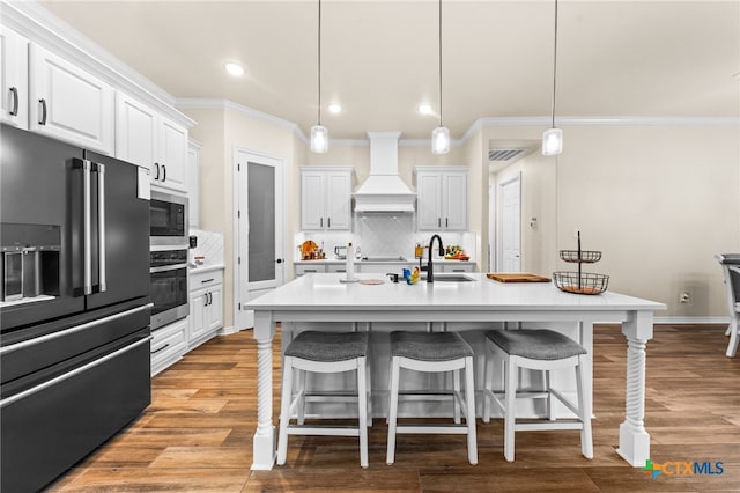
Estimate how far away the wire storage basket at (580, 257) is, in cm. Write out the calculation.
Edges: (559, 256), (601, 256)
True span ~ 24.6 cm
Span in the image = 601 - 559 = 42 px
Focal length ~ 360 px
Depth = focal length * true span / span in the image = 360 * 24.6 / 42 = 210.9 cm
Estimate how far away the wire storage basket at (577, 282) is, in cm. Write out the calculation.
Edges: (552, 280), (608, 285)
True span ~ 33.6 cm
Span in the image = sqrt((608 - 552)**2 + (285 - 280)**2) = 56 px
Depth = focal length * true span / span in the image = 360 * 33.6 / 56 = 216.0 cm
